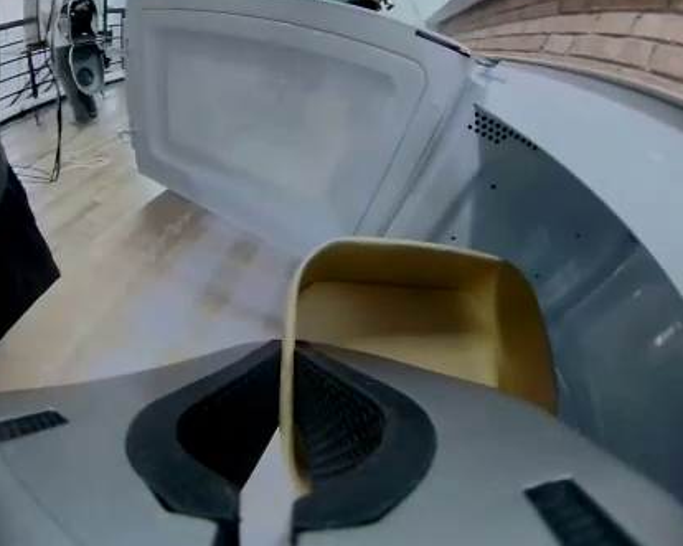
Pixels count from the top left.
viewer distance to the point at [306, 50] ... 13.6 centimetres
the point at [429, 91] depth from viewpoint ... 14.3 centimetres
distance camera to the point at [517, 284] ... 16.5 centimetres
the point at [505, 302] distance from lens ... 17.1 centimetres
